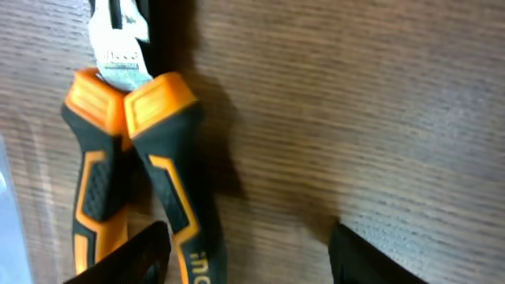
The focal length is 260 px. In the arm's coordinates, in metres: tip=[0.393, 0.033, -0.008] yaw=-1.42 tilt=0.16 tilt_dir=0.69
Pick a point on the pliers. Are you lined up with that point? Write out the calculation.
Pliers: pixel (132, 115)
Spot straight below the gripper: (250, 226)
Gap right in the picture ~ -0.032 m
Gap up in the picture ~ 0.047 m
Picture right, in the arm's axes = (cos(yaw), sin(yaw)) = (cos(-1.42), sin(-1.42)) = (0.150, -0.989)
Picture up, in the arm's axes = (-sin(yaw), cos(yaw)) = (0.989, 0.150)
Move = gap right * picture right + gap up * picture up = -0.032 * (0.150, -0.989) + 0.047 * (0.989, 0.150) = (0.042, 0.039) m
Goal = tip + move = (0.393, 0.033) + (0.042, 0.039) = (0.435, 0.072) m
Distance to move = sqrt(0.042**2 + 0.039**2) = 0.057 m
Lined up (within 0.02 m)? 0.057 >= 0.02, so no
